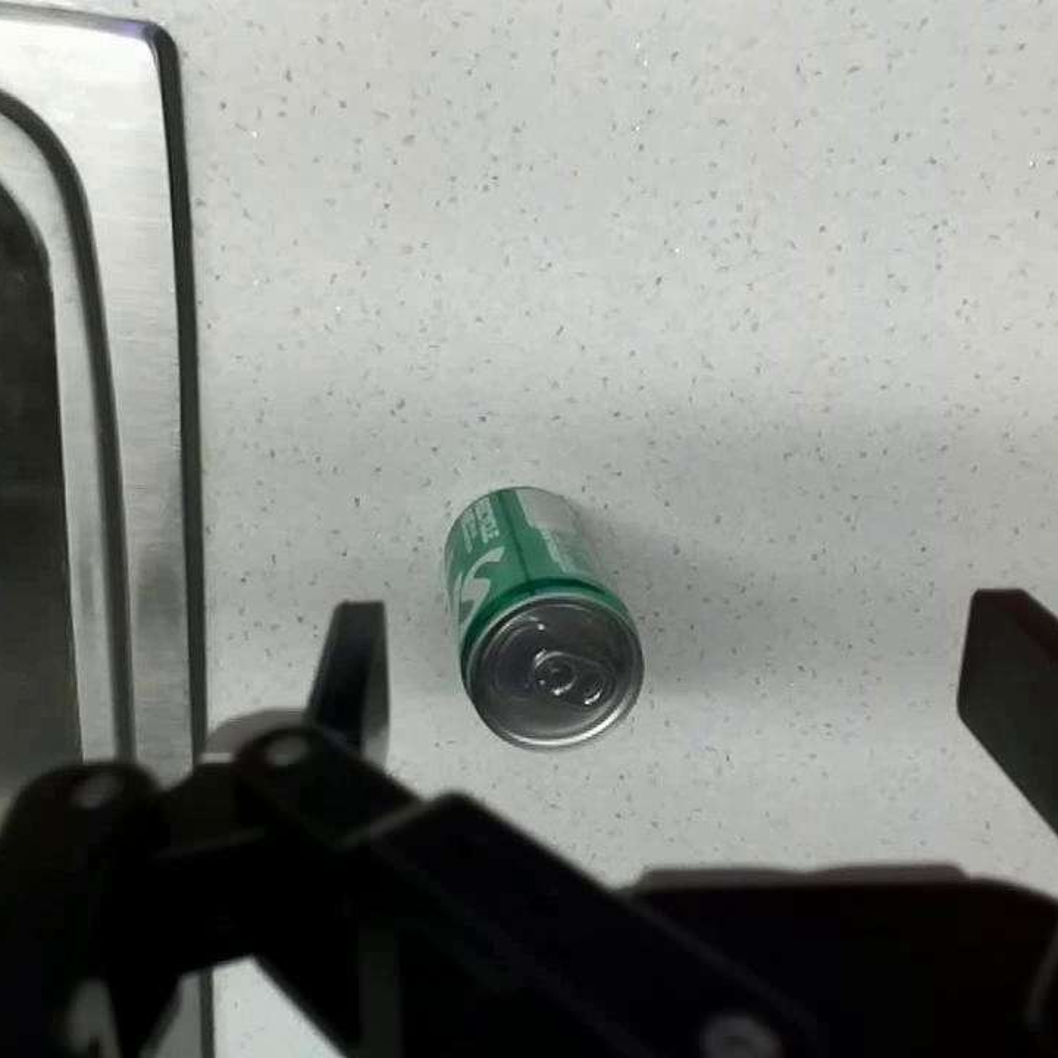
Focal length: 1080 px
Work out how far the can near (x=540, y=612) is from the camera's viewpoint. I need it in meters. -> 0.313 meters.
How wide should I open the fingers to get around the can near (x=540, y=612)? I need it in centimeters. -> 5.0 centimeters.
